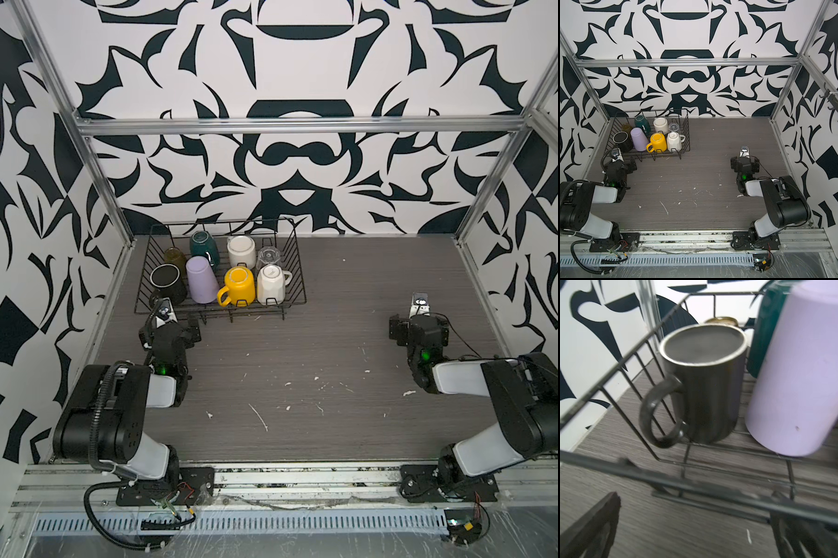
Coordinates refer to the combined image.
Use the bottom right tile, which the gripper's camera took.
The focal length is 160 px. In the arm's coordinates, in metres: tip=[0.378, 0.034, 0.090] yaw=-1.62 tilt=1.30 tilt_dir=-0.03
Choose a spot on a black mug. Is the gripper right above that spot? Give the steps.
Black mug: at (705, 383)
Where the gripper would land: (695, 531)
Gap right in the picture: about 0.013 m
Gap up in the picture: about 0.068 m
Picture right, in the arm's axes = (cos(yaw), sin(yaw)) = (cos(-1.62), sin(-1.62)) = (-0.049, -0.999)
Picture up, in the arm's axes = (-sin(yaw), cos(yaw)) = (0.999, -0.049)
Move = gap right * picture right + gap up * picture up = 0.013 * (-0.049, -0.999) + 0.068 * (0.999, -0.049) = (0.067, -0.016) m
New position = tip + move = (0.378, 0.034) + (0.067, -0.016) = (0.445, 0.018) m
Length of the move = sqrt(0.067^2 + (-0.016)^2) = 0.069 m
Lined up (within 0.02 m)? 0.069 >= 0.02, so no
